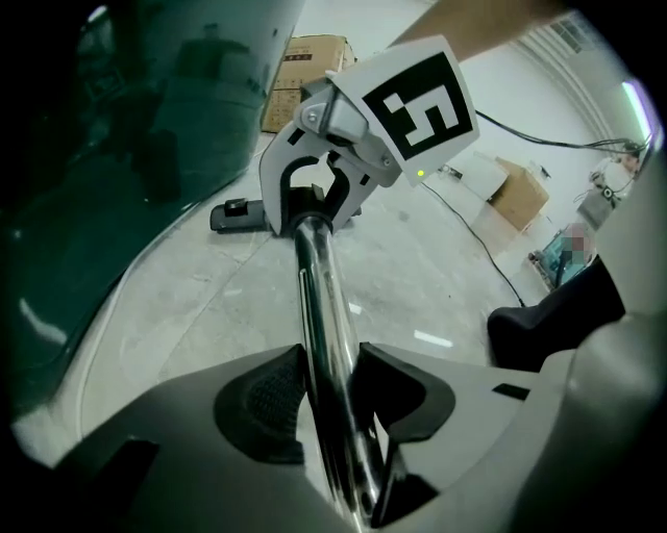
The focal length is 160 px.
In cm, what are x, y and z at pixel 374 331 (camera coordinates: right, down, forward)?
(4.9, 7.7, 17.7)

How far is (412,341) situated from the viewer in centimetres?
17.7

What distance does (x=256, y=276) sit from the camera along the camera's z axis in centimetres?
18.9

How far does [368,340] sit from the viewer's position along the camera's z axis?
0.169 meters

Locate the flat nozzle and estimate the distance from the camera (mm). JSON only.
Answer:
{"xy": [241, 217], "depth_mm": 208}

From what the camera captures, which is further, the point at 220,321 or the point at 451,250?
the point at 451,250

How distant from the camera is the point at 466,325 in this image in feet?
0.692

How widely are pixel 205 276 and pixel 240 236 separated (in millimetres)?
82

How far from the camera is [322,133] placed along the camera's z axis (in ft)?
0.297

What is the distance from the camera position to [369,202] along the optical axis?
38.6 centimetres

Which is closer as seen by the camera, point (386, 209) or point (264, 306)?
point (264, 306)

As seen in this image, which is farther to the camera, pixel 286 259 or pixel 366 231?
pixel 366 231

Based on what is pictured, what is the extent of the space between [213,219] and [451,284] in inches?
16.89

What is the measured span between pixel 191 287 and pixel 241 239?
99mm

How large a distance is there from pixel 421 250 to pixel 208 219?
0.419m

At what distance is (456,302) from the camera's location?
0.238 metres

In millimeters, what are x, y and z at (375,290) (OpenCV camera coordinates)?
(59, 33, 215)

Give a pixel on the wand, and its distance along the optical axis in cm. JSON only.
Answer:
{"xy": [325, 311], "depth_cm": 10.1}

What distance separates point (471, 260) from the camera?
34.6 centimetres
